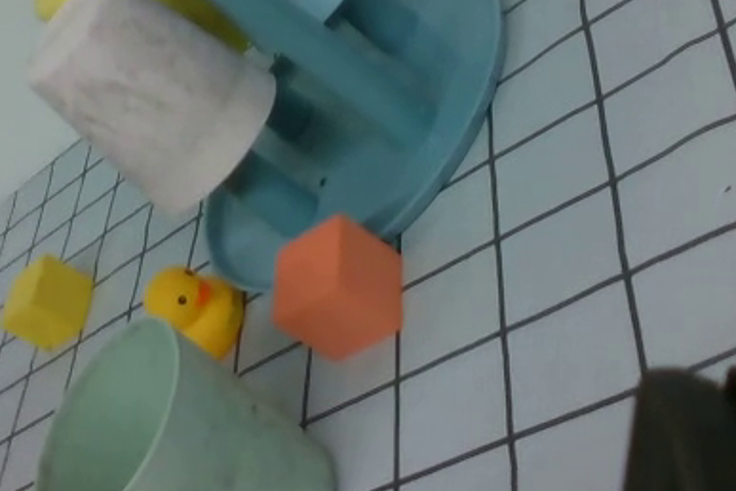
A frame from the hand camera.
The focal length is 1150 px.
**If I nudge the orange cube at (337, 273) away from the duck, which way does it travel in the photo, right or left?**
right

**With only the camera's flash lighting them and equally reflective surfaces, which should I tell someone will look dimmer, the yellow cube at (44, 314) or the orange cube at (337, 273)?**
the yellow cube

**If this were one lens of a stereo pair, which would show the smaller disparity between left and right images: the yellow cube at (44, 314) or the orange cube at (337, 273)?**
the yellow cube

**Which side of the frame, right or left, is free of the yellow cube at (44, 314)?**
right

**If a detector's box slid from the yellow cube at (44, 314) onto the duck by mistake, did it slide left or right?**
right

